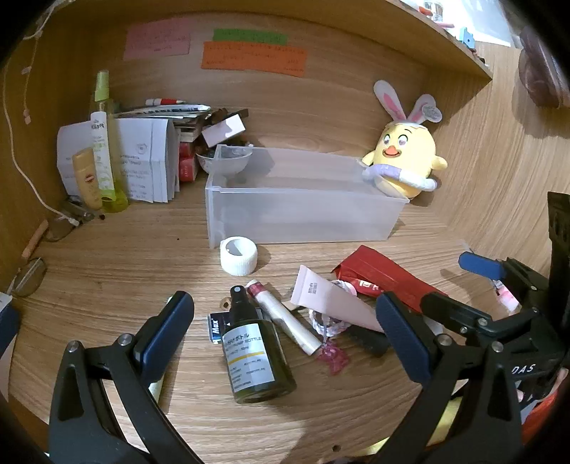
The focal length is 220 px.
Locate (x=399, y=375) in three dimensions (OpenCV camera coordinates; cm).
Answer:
(10.2, 12.9, 14.2)

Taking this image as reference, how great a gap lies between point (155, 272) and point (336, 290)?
0.598 ft

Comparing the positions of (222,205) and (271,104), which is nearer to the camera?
(222,205)

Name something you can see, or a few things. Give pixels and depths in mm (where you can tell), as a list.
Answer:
- translucent plastic bin (303,200): 232 mm
- dark green spray bottle (257,361): 113 mm
- pink tube (331,303): 147 mm
- yellow chick plush (406,161): 376 mm
- red cap (256,289): 187 mm
- white tape roll (238,255)

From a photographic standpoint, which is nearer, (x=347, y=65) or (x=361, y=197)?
(x=361, y=197)

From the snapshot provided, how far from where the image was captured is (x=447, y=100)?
332 mm

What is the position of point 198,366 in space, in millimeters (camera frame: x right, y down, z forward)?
(-67, 105, 136)

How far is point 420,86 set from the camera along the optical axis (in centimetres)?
39.8

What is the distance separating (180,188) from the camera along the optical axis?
352mm

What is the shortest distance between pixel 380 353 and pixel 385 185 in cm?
24.9

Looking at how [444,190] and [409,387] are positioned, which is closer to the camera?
[409,387]

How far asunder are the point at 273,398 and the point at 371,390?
0.080 metres

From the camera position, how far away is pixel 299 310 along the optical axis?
19.1 cm

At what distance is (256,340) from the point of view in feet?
0.409

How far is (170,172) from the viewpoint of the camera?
0.297 m

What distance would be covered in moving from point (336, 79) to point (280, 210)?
0.360m

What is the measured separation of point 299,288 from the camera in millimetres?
147

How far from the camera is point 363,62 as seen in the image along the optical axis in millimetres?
361
